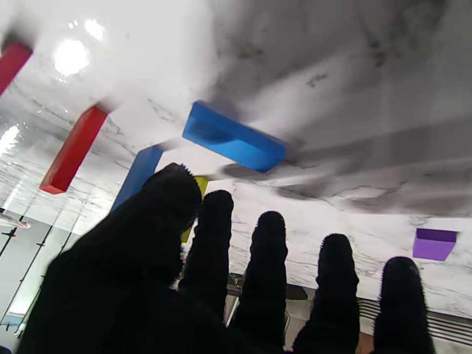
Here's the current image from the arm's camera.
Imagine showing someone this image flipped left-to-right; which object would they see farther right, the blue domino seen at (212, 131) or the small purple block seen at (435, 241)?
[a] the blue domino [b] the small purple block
a
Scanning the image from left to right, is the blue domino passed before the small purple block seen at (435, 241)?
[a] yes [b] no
a
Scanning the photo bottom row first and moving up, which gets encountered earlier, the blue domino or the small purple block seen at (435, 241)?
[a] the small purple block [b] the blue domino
a
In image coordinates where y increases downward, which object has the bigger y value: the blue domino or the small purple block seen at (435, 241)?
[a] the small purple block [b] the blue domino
a
